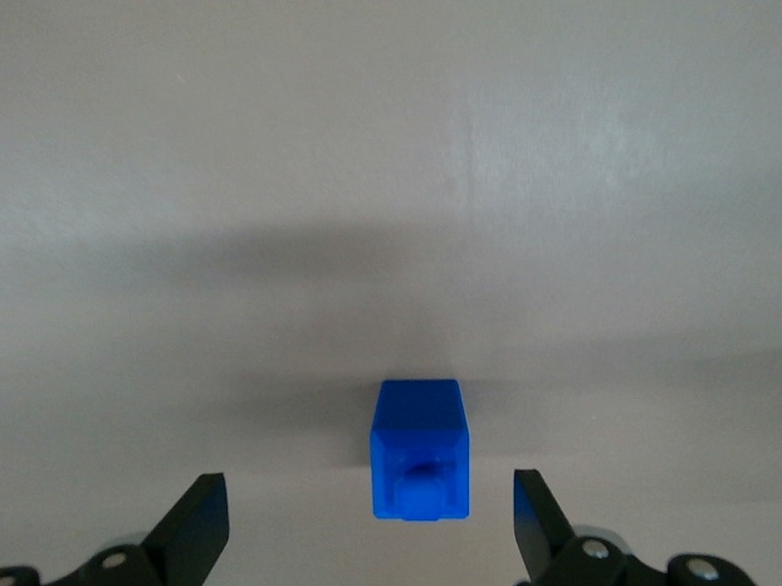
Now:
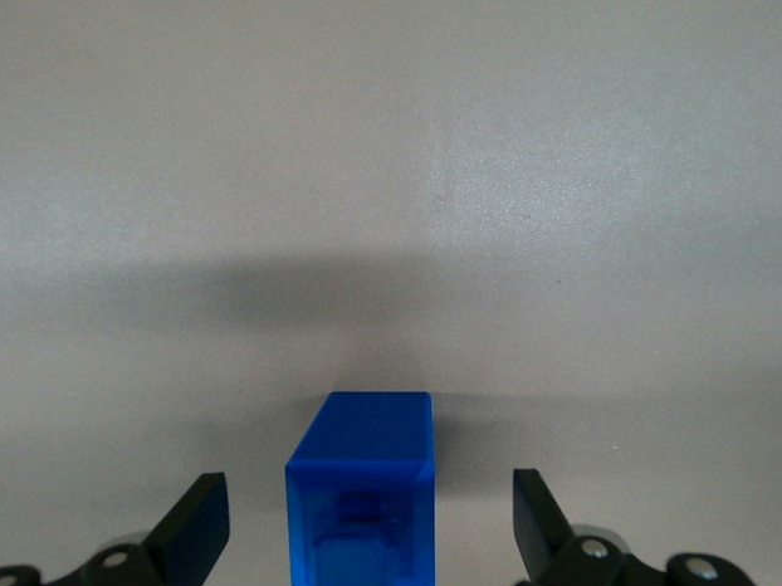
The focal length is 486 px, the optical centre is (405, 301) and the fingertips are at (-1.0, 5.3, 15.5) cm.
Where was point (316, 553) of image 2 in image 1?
[397, 489]
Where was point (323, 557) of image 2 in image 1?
[401, 491]
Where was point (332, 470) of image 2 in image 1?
[402, 436]
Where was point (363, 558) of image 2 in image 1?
[426, 492]
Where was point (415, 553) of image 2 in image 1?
[457, 490]
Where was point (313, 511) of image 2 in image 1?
[391, 462]
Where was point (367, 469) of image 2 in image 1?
[425, 435]
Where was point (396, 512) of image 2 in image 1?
[445, 463]
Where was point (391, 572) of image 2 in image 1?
[443, 501]
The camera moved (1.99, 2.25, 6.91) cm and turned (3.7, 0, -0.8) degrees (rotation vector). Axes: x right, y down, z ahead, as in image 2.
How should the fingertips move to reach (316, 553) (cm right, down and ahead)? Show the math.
Match in image 1: (397, 489)
Lens distortion: small
Without the rotation = (397, 489) rotated by (-3.7, 0, 0.8) degrees = (394, 526)
Parallax in x = 394 - 316 = 78 px
Pixels from centre = 394 - 405 = -11 px
Depth = (focal length * move right - pixels from centre * move ahead) / parallax = (486 * 1.99 - (-11) * 6.91) / 78 = (967.14 - (-76.01)) / 78 = 1043.15 / 78 = 13.4 cm
Right of the camera = (x - centre x) * depth / focal length = (316 - 405) * 13.4 / 486 = -2.5 cm
Down from the camera = (y - centre y) * depth / focal length = (553 - 301) * 13.4 / 486 = 6.9 cm
From the fingertips = (right, down, depth) - fingertips = (-2.5, 6.9, 13.4) - (-1.0, 5.3, 15.5) = (-1.5, 1.6, -2.1) cm
Would the fingertips close on that exact spot? maybe
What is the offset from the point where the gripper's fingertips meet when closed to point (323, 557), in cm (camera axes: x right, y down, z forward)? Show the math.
Match in image 1: (401, 491)
Lens distortion: small
Without the rotation = (401, 491) rotated by (-3.7, 0, 0.8) degrees = (398, 528)
Parallax in x = 398 - 323 = 75 px
Pixels from centre = 398 - 405 = -7 px
Depth = (focal length * move right - pixels from centre * move ahead) / parallax = (486 * 1.99 - (-7) * 6.91) / 75 = (967.14 - (-48.37)) / 75 = 1015.51 / 75 = 13.5 cm
Right of the camera = (x - centre x) * depth / focal length = (323 - 405) * 13.5 / 486 = -2.3 cm
Down from the camera = (y - centre y) * depth / focal length = (557 - 301) * 13.5 / 486 = 7.1 cm
From the fingertips = (right, down, depth) - fingertips = (-2.3, 7.1, 13.5) - (-1.0, 5.3, 15.5) = (-1.3, 1.8, -2.0) cm
Would the fingertips close on that exact spot? maybe
